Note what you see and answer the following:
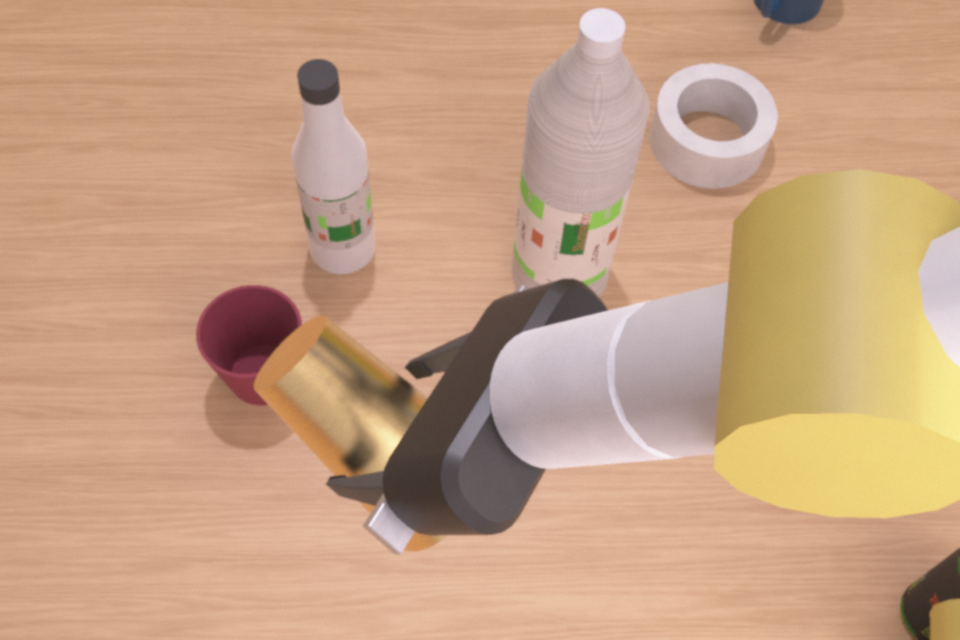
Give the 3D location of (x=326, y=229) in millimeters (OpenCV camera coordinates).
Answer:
(-130, -76, 943)

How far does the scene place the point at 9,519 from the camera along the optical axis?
0.885 meters

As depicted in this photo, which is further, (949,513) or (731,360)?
(949,513)

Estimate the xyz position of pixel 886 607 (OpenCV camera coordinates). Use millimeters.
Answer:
(317, 224, 871)

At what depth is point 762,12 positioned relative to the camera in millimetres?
1124

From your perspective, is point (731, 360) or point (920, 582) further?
point (920, 582)

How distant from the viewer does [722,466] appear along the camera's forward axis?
1.052 feet

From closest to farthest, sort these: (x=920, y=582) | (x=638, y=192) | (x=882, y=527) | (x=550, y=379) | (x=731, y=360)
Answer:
(x=731, y=360), (x=550, y=379), (x=920, y=582), (x=882, y=527), (x=638, y=192)

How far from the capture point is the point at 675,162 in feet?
3.448

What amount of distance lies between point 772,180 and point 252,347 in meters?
0.513

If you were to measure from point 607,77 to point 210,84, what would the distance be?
0.500 m

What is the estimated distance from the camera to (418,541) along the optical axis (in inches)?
21.18

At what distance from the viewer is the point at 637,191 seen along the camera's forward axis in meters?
1.058

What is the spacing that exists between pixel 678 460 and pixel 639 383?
1.930ft

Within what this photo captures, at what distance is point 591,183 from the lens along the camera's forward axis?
0.822 m

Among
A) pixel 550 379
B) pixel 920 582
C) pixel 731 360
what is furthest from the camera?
pixel 920 582

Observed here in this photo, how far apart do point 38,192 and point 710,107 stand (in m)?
0.648

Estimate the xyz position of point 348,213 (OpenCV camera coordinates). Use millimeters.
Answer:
(-109, -88, 926)

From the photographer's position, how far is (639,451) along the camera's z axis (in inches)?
14.84

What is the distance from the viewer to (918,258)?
0.989ft

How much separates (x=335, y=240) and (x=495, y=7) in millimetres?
362

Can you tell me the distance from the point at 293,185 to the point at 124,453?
0.296 metres
